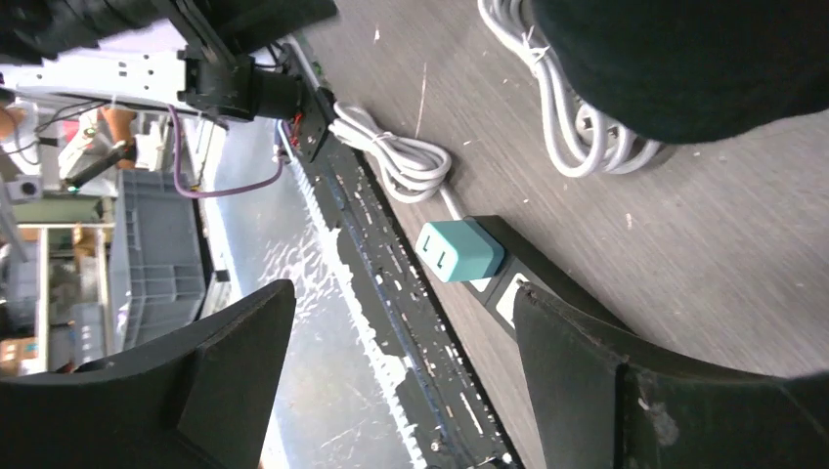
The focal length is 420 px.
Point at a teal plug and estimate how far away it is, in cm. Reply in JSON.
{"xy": [456, 248], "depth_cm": 26.6}
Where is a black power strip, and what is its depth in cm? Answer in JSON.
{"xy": [528, 268], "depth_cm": 27.7}
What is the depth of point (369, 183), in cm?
47.6
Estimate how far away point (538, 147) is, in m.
0.303
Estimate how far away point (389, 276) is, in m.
0.447
